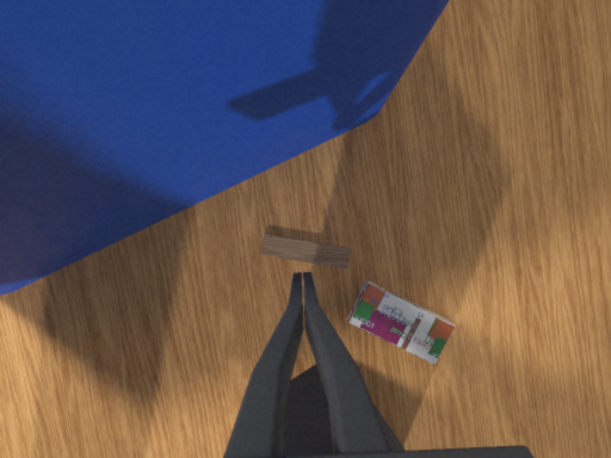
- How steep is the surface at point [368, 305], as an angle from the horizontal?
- 1 deg.
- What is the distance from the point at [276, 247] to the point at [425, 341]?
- 5 in.
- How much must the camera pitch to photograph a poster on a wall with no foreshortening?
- 87 deg.
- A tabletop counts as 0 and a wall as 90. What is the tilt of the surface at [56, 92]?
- 90 deg.
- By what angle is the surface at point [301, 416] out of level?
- 90 deg.
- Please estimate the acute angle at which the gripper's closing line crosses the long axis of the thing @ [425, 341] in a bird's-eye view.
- 28 deg.
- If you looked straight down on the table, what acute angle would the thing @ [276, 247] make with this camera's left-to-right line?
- 9 deg.
